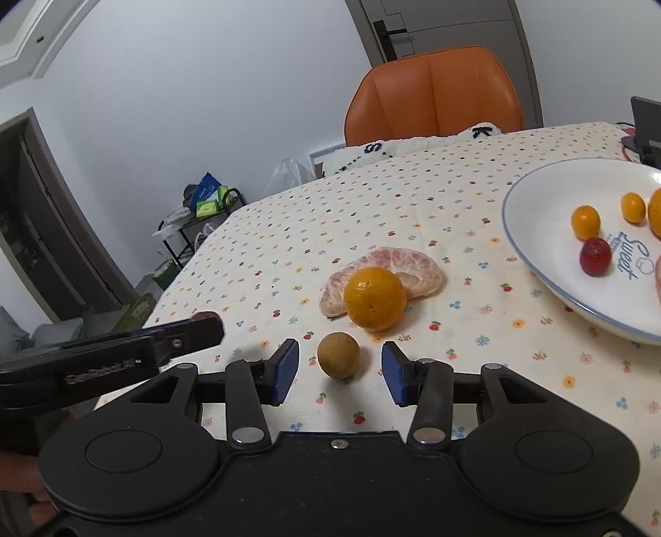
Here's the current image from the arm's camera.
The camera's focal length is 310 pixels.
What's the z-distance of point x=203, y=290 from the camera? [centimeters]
roughly 33.0 centimeters
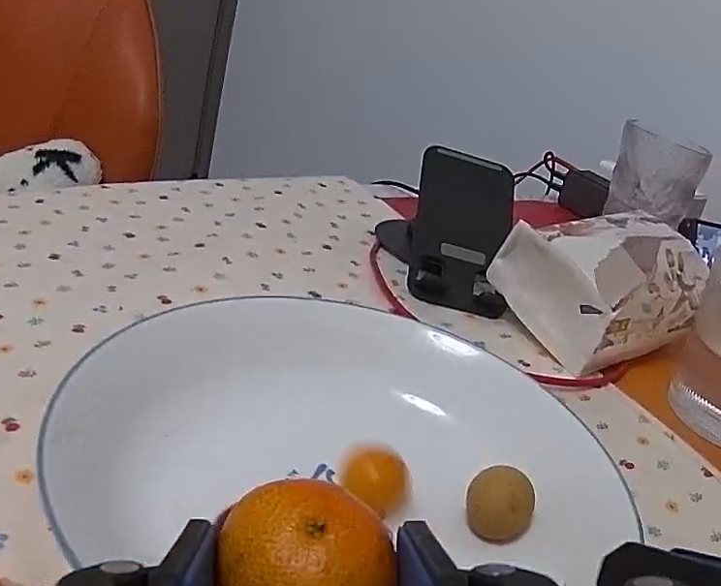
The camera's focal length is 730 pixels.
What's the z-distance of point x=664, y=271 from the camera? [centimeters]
roughly 39.1 centimeters
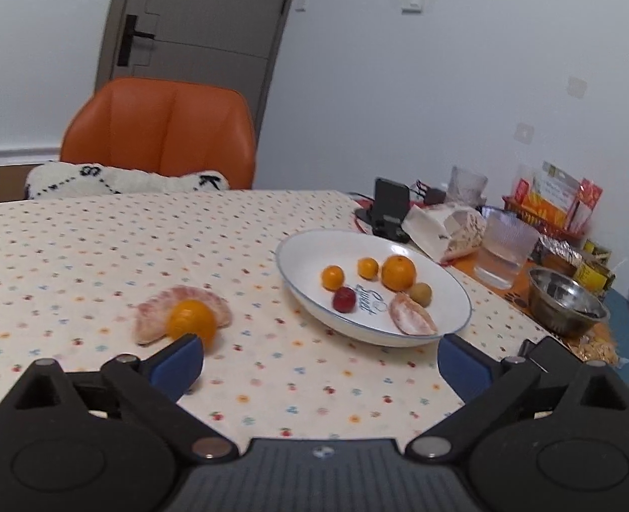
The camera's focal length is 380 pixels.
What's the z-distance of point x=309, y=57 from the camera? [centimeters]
roughly 151.9 centimeters
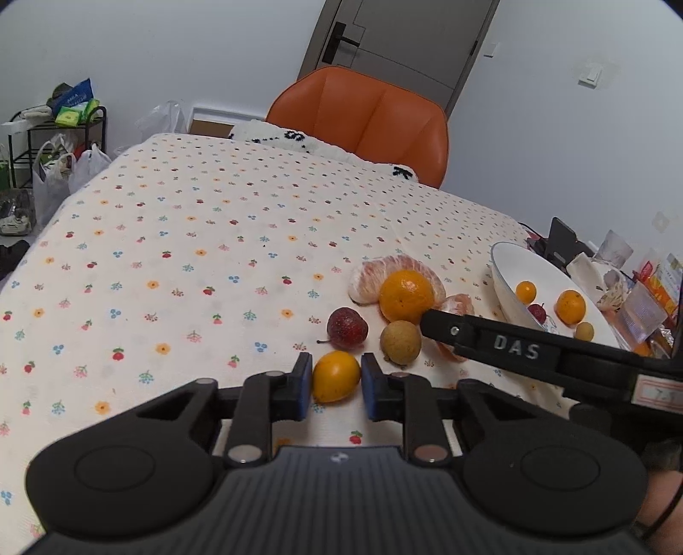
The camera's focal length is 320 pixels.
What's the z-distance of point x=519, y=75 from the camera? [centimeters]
roughly 105.9 centimeters
